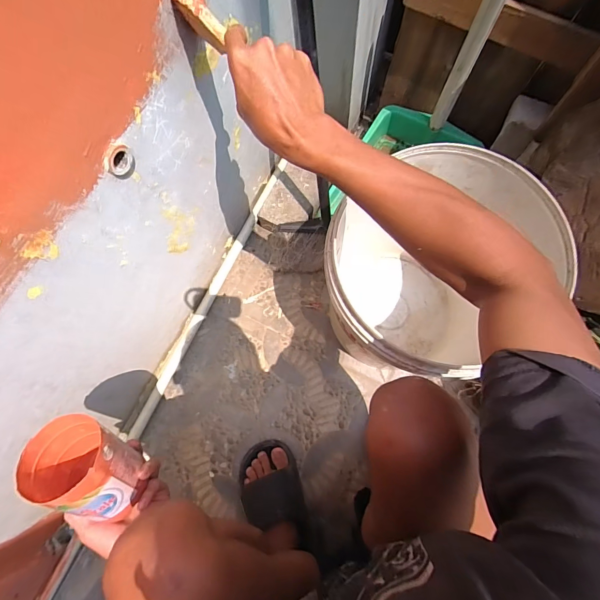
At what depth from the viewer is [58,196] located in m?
0.357

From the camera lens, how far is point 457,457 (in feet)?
1.065

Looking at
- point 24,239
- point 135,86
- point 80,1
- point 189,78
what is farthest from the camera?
point 189,78

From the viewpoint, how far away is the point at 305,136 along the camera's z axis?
326mm

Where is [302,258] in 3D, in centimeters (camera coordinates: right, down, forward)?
(0.6, -9.3, 78.6)

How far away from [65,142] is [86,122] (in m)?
0.030

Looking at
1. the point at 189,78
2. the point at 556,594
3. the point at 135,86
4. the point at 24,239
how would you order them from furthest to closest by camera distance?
the point at 189,78
the point at 135,86
the point at 24,239
the point at 556,594

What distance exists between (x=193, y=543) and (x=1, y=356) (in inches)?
11.22

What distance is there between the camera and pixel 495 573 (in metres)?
0.180

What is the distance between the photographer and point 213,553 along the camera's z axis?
30.6 centimetres

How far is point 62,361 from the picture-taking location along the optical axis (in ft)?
1.539

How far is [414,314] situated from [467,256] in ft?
1.631

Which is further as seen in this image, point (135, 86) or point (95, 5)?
point (135, 86)

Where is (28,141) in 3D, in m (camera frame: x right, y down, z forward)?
(-0.238, -0.139, 0.310)

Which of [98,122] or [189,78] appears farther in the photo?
[189,78]

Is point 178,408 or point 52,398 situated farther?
point 178,408

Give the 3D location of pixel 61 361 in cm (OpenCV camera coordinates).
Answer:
(-31.6, 8.2, 46.8)

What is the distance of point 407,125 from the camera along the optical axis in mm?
835

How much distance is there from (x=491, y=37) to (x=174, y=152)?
567mm

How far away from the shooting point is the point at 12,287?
354 mm

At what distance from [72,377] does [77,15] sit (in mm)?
428

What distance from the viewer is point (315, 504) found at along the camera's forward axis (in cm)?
70.8

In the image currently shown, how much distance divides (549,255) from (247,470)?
627 millimetres
